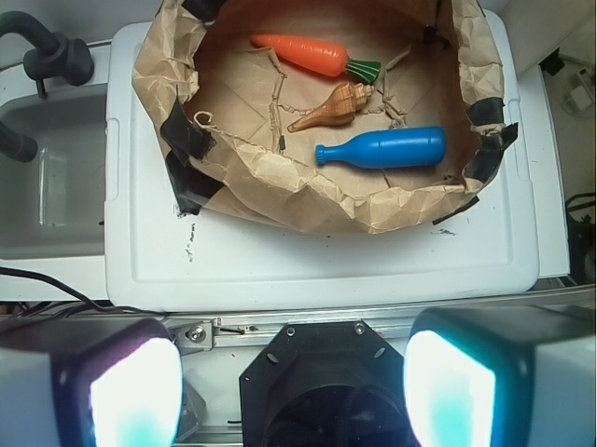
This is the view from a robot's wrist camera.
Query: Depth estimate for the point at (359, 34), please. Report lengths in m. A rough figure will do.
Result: 0.29
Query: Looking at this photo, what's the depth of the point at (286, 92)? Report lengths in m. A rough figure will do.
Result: 0.29
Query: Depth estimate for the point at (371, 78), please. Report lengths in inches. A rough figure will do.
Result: 11
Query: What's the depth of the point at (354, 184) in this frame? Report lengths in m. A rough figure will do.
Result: 0.27
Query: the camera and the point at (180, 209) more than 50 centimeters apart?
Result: no
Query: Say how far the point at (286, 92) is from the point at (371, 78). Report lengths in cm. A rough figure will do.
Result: 8
